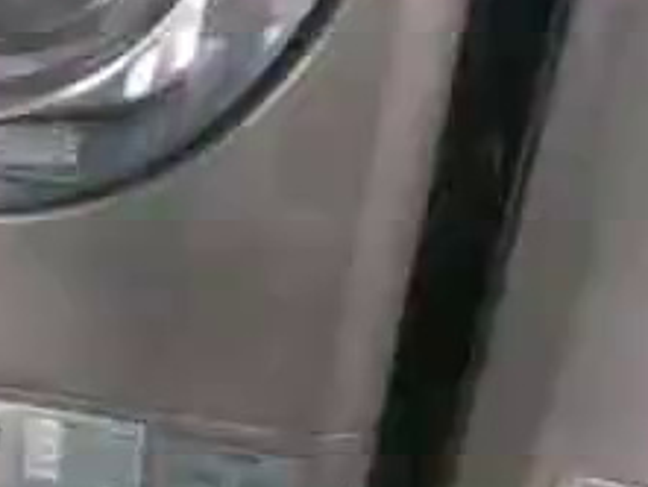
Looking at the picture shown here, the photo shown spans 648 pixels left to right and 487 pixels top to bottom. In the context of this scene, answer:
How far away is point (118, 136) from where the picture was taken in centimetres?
67.1

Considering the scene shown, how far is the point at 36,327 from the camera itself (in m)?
0.72

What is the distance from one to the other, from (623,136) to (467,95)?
0.11 metres

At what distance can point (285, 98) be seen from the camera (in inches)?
26.46

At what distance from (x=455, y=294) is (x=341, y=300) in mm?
103

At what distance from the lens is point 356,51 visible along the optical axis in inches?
26.21

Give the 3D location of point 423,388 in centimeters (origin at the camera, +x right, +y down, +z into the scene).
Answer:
(8.2, 12.4, 82.1)

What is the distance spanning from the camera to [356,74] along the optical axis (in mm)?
671

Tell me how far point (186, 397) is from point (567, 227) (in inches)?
12.11

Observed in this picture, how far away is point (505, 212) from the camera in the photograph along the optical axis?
72.1cm

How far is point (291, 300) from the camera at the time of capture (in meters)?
0.72

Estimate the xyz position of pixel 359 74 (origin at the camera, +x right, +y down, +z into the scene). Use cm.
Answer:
(2.1, -11.2, 67.2)

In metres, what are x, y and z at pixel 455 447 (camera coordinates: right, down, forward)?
(0.103, 0.162, 0.765)

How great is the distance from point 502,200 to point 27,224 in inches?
13.79

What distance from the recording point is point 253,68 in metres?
0.66

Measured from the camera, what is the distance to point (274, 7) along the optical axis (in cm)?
63.6

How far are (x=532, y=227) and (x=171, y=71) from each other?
27.4cm

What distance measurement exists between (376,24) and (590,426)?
33.6 cm
